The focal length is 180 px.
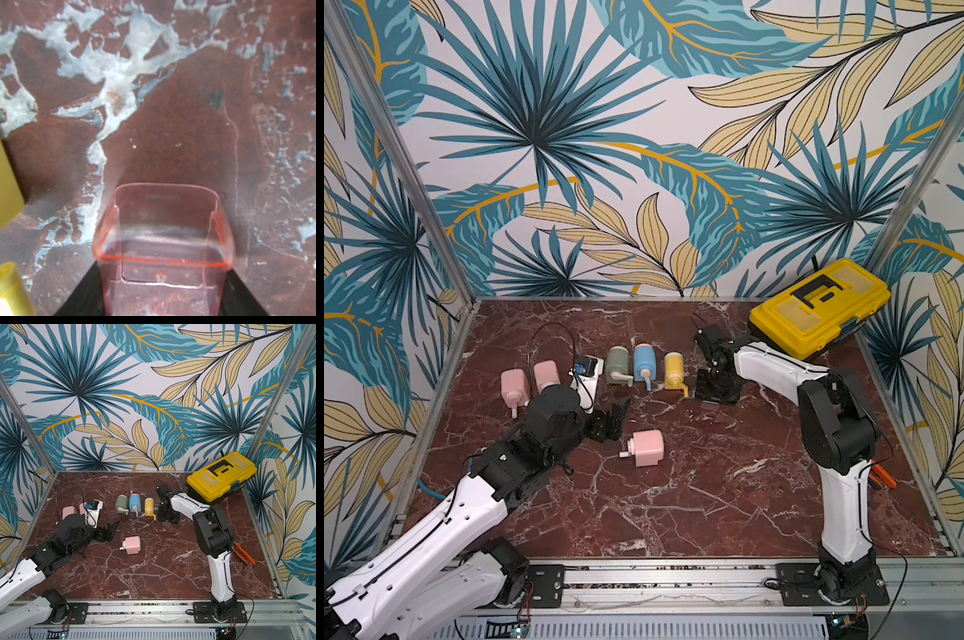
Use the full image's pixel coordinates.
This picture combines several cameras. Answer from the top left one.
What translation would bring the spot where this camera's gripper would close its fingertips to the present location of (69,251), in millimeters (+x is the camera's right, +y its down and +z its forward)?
(-53, 2, 11)

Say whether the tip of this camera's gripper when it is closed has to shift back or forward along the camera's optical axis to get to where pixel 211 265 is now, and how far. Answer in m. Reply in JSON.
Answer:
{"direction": "back", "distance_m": 0.025}

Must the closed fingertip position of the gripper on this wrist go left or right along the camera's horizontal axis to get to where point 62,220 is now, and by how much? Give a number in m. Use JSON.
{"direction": "left", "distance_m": 0.055}

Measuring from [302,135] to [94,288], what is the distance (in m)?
0.104

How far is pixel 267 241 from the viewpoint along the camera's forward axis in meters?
0.093

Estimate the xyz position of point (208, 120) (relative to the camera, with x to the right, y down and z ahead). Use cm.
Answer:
(2.2, -1.5, 7.8)

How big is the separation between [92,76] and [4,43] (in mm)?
40

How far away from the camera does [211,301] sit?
0.084 metres

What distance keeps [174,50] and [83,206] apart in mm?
84

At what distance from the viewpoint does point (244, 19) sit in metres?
0.066

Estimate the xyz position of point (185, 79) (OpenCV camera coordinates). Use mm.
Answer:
(12, -31, 74)

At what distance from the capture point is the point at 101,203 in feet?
0.311

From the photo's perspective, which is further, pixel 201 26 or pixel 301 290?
pixel 301 290

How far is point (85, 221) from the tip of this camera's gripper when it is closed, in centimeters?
4.5

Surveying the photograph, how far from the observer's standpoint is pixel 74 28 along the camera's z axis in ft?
0.238

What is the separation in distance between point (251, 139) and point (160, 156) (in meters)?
0.042

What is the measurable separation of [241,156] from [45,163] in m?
0.096

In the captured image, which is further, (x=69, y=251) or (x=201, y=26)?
(x=69, y=251)

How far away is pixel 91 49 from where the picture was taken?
2.92 inches

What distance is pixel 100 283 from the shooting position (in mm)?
74

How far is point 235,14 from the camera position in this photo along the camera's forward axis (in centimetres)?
6.6

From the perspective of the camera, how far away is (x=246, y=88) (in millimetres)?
73

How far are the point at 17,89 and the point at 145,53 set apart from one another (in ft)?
0.202

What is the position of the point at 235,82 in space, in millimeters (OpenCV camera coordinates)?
(32, -29, 73)
